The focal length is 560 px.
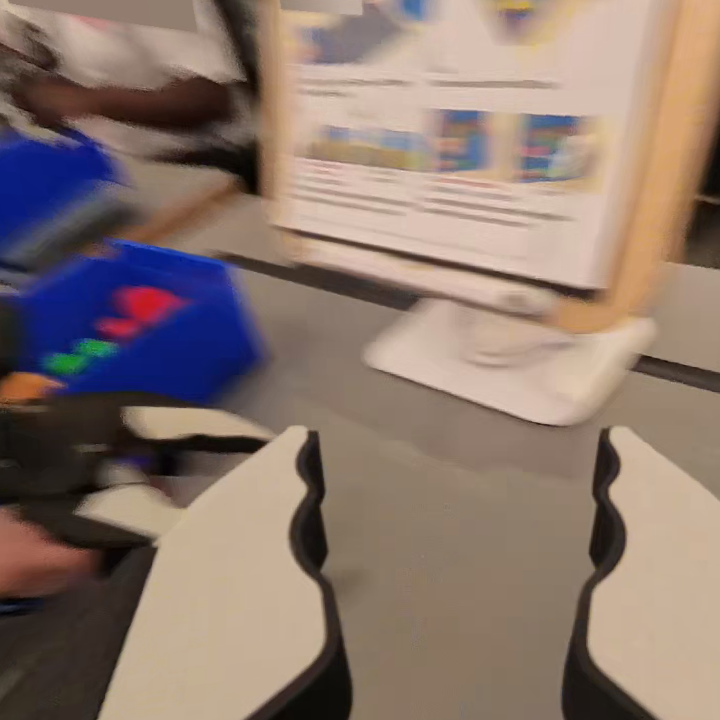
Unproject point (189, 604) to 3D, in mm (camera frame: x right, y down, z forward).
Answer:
(-23, 35, 79)

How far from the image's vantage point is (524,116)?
34.8 centimetres

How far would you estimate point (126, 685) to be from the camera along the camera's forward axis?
68mm

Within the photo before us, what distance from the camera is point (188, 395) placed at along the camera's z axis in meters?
0.562

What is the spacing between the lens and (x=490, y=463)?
0.413 m

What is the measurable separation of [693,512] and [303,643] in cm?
6.8

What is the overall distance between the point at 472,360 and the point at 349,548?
0.708ft

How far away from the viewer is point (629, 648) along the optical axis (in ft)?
0.200

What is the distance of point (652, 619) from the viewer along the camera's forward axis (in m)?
0.065

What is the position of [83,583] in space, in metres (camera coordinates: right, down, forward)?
(-0.203, 0.175, 0.442)

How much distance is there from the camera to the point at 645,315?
50.3 cm

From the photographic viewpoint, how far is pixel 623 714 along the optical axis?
0.055 meters

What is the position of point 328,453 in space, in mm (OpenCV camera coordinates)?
(-22, 83, 479)

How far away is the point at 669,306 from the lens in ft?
1.655
